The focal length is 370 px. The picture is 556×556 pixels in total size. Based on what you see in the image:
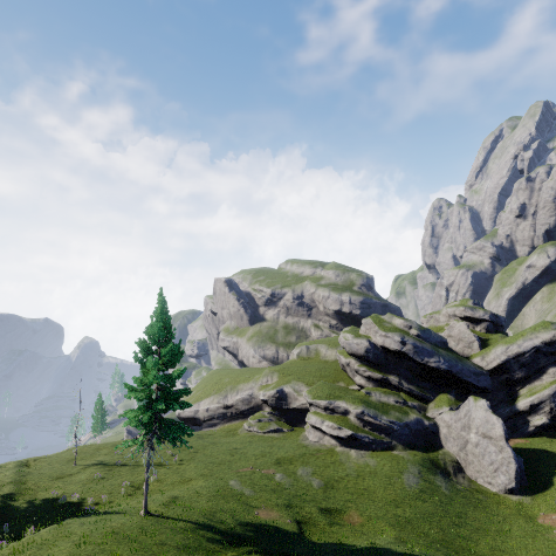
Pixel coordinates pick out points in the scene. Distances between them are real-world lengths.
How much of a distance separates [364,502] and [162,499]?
1721 cm

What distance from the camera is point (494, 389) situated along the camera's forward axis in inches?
1901

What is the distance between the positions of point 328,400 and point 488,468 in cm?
1737

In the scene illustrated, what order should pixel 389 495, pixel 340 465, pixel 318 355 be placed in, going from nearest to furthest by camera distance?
pixel 389 495 → pixel 340 465 → pixel 318 355

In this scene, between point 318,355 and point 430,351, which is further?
point 318,355

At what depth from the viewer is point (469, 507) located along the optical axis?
112 ft

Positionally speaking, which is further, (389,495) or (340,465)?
(340,465)

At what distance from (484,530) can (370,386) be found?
20.2 m

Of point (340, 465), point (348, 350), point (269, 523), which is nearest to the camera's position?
point (269, 523)

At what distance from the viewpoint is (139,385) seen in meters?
25.5

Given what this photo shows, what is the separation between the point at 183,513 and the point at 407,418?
28.4 meters

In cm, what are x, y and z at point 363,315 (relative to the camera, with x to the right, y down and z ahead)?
(1609, 756, 7147)

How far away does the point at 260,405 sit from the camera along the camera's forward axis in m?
55.1

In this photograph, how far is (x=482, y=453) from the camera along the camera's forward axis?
3919 centimetres

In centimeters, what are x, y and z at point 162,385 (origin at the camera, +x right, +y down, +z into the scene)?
(-827, 782, 2613)

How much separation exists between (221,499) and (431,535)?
16.7 metres

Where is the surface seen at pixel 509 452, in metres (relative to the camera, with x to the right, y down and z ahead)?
(22.89, 17.51, 37.40)

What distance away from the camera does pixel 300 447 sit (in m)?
42.0

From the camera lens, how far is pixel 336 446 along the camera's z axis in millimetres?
42472

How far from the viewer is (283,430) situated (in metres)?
48.8

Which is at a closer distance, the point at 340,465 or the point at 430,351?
the point at 340,465

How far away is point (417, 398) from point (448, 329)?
1260 centimetres

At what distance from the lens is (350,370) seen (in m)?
51.6
